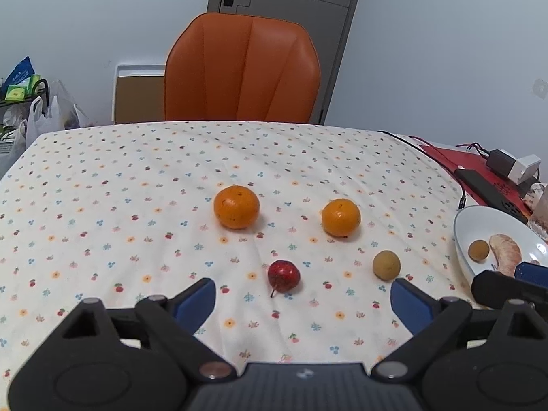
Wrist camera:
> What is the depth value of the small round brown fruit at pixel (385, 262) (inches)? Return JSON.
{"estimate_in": 10.6}
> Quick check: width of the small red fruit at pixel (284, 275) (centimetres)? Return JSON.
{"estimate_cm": 2.5}
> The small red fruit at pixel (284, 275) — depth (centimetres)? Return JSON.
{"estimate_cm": 23.1}
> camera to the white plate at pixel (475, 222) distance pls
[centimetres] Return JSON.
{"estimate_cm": 34.9}
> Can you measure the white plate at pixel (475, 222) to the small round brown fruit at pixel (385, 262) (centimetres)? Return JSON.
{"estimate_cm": 17.3}
